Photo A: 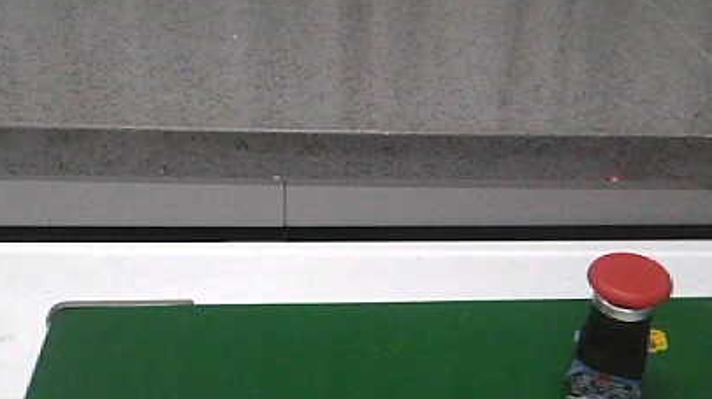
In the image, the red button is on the right.
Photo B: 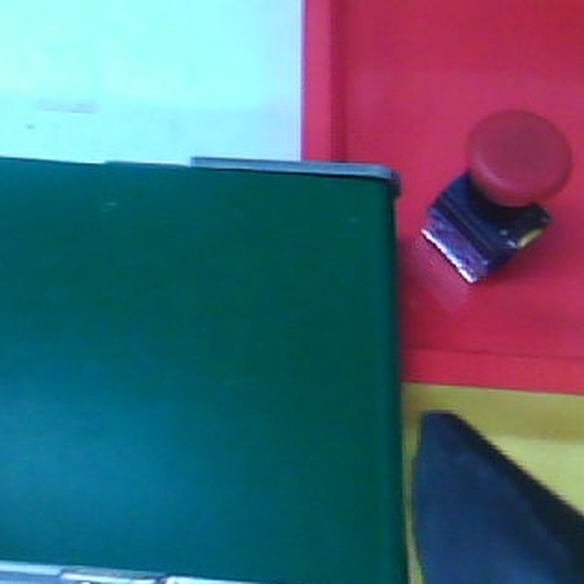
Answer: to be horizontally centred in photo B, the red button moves left.
